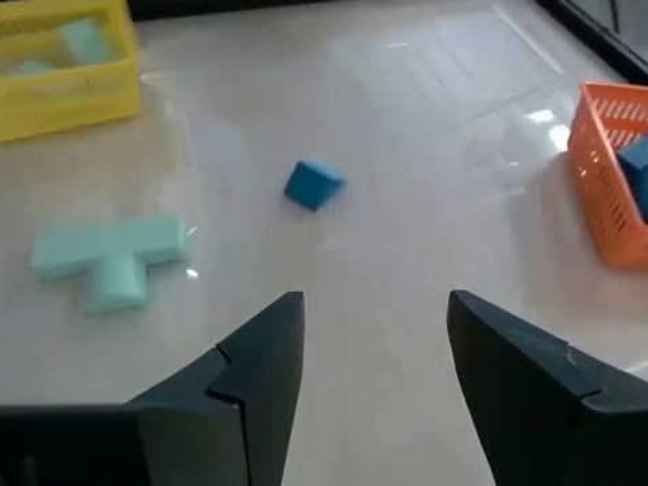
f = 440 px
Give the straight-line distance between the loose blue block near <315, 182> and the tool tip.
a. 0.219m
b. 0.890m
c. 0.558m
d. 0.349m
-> a. 0.219m
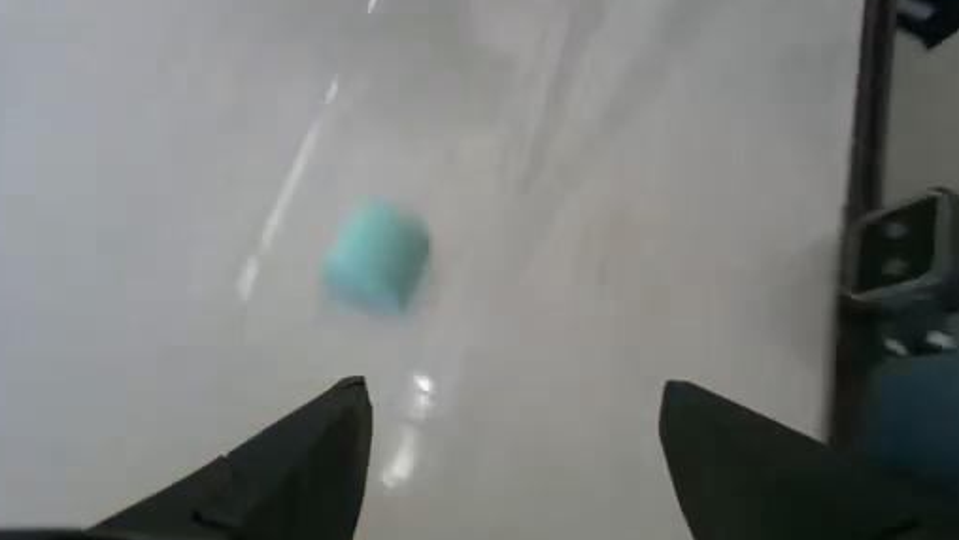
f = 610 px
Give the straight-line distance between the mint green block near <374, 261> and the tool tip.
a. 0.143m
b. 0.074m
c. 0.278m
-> a. 0.143m
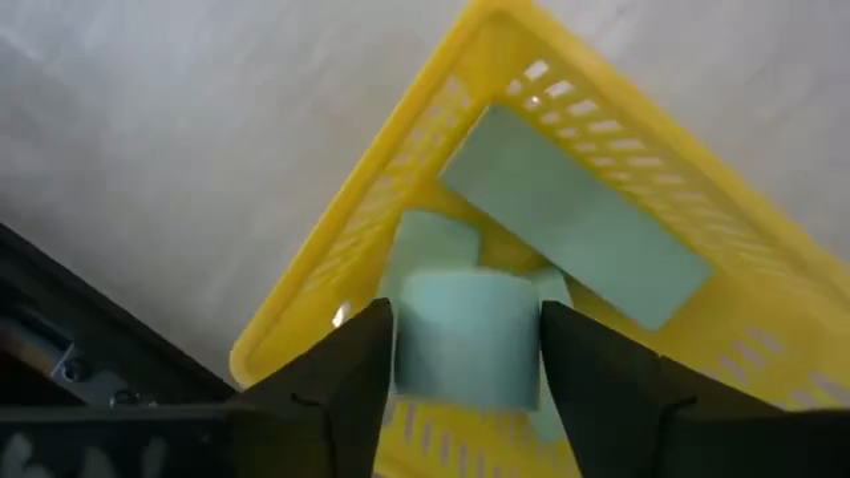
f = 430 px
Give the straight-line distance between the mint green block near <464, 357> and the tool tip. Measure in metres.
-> 0.018m.
